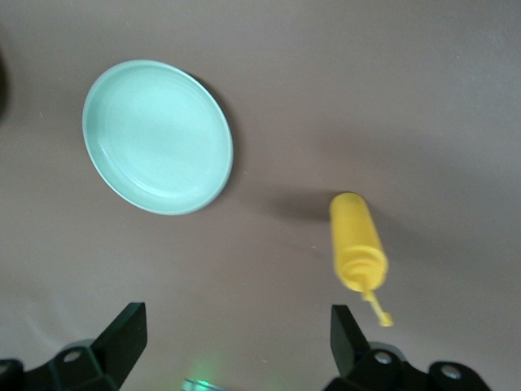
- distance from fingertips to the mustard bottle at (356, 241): 18 centimetres
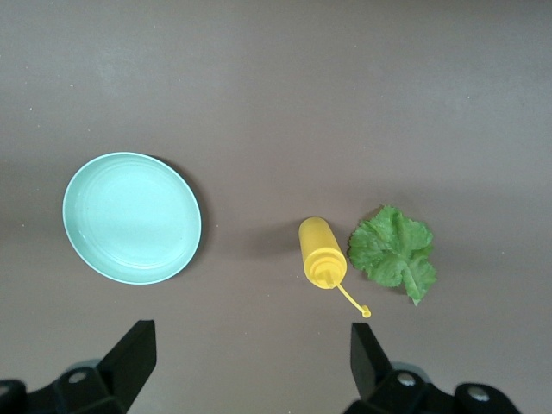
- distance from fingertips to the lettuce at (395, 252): 39 centimetres
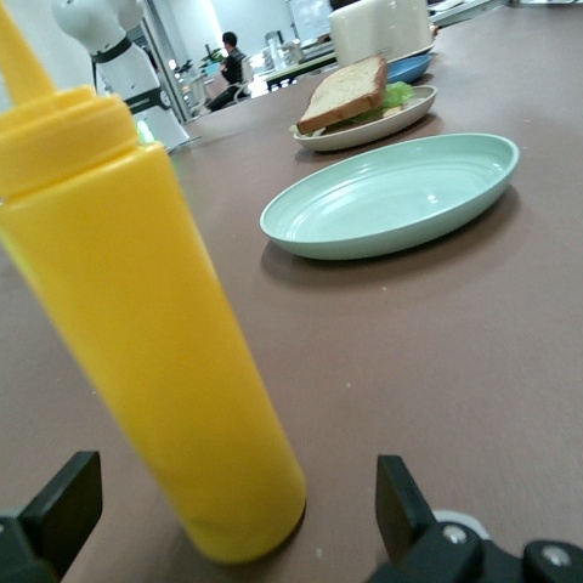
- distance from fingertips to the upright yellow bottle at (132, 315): 8 centimetres
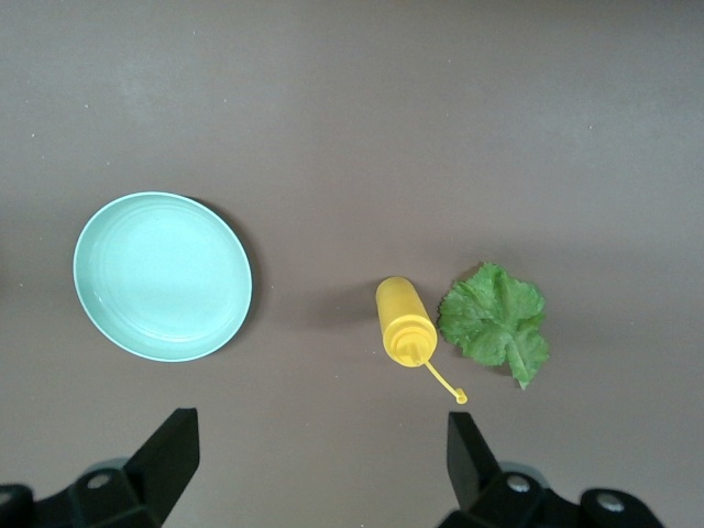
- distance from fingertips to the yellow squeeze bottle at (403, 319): 22 centimetres
